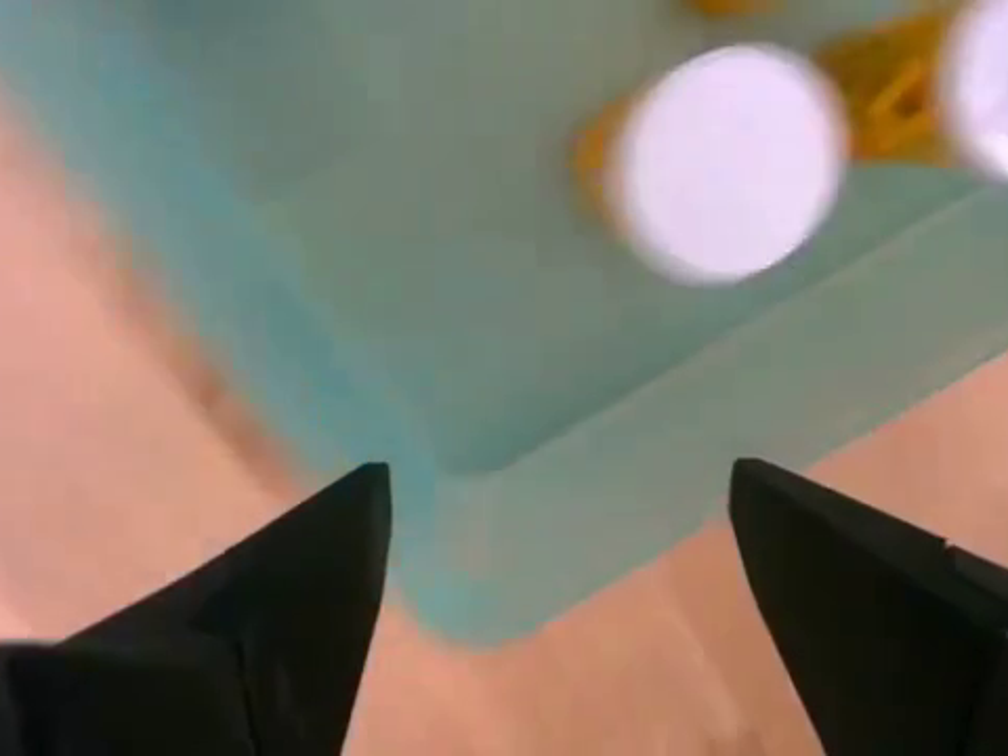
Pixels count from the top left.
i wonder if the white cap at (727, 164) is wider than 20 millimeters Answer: yes
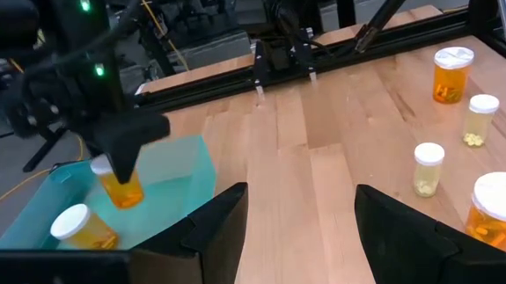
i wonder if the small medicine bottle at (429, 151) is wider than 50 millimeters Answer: no
